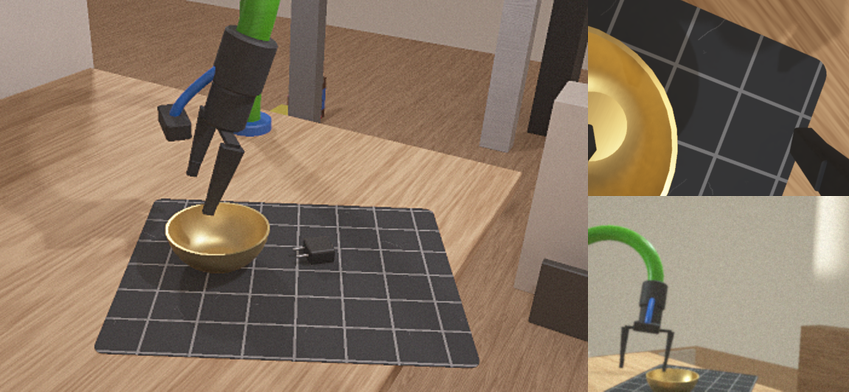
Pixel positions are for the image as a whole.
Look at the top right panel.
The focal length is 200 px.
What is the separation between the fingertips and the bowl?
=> 88mm
